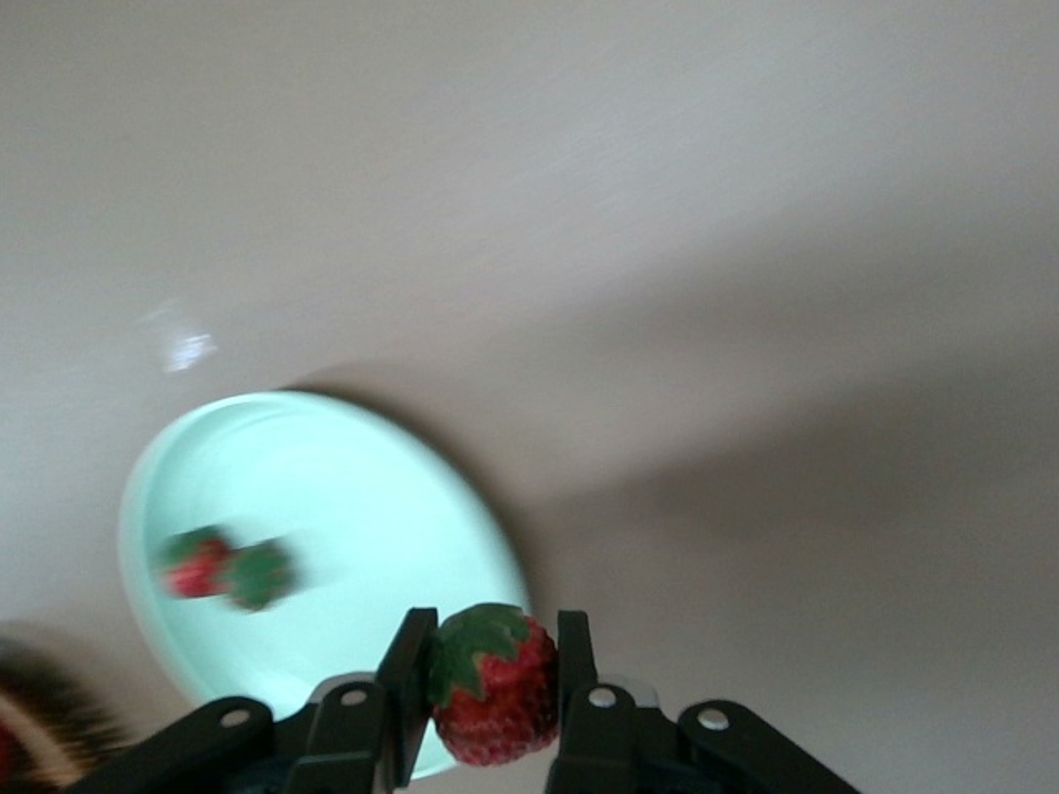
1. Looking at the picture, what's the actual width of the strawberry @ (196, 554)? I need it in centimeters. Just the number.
3.5
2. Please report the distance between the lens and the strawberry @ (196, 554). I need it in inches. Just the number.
12.3
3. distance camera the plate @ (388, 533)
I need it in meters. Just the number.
0.289
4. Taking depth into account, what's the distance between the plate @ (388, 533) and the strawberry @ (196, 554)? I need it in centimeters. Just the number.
10.3
